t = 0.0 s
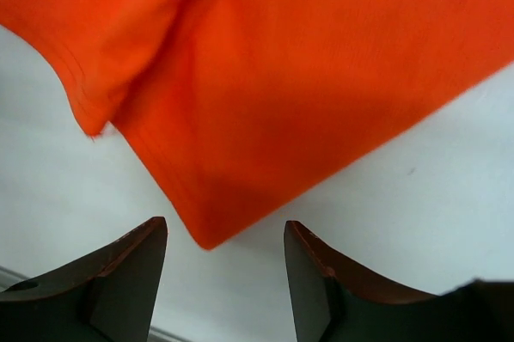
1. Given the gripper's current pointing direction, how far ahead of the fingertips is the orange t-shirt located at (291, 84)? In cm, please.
6.2 centimeters
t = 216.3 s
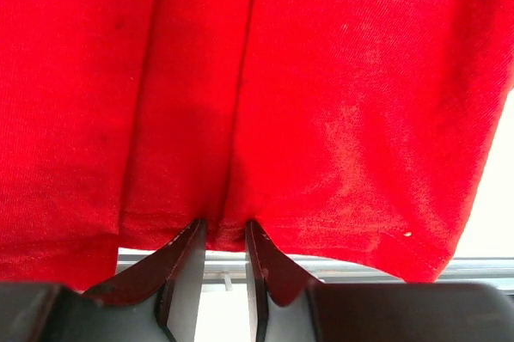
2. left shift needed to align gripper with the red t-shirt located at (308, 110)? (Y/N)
N
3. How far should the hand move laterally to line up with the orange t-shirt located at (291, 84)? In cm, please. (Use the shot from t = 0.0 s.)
right: 3.1 centimeters
